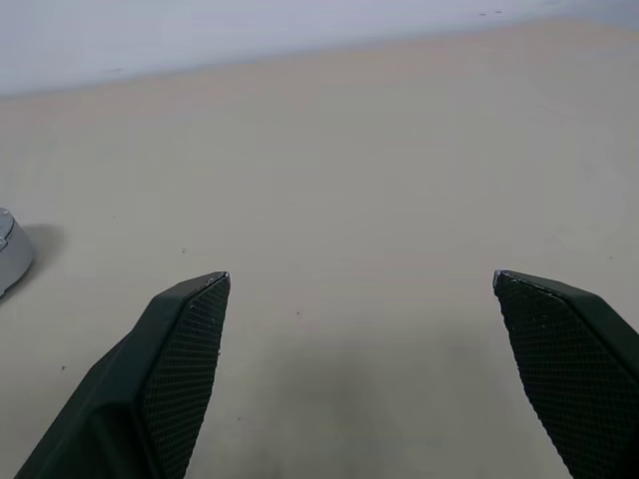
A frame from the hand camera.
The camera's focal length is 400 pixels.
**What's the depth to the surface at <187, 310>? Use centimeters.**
~7.5 centimeters

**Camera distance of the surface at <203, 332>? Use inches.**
~3.3 inches

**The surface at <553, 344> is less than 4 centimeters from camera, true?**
no

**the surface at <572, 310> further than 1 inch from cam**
yes

